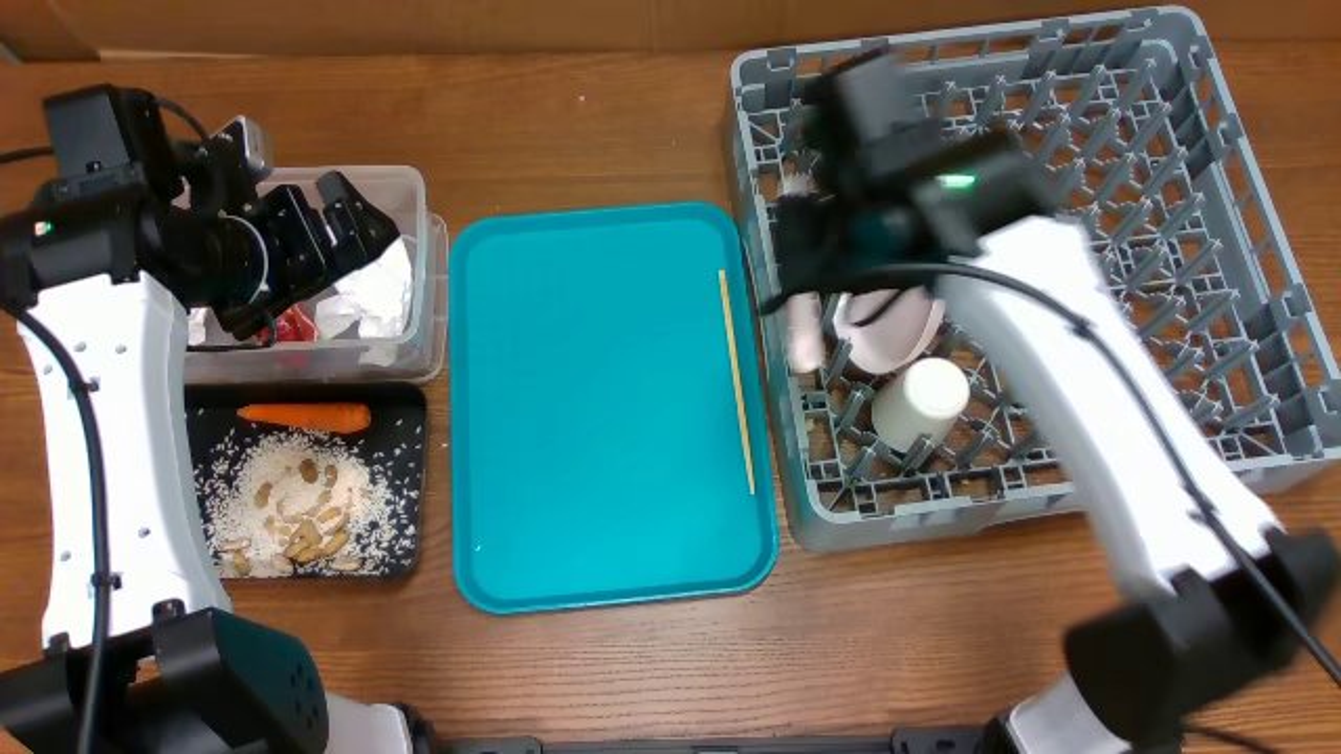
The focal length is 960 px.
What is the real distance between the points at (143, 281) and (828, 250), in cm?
39.8
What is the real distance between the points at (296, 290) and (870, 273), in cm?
38.1
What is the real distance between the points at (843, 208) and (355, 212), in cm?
32.5
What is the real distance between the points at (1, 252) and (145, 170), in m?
0.091
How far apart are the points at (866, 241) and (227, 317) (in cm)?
44.0
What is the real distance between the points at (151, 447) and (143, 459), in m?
0.008
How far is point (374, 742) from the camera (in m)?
0.628
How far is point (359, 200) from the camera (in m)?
0.677
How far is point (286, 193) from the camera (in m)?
0.633
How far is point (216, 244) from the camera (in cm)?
58.4
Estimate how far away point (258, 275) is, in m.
0.615
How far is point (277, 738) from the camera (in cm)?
43.3
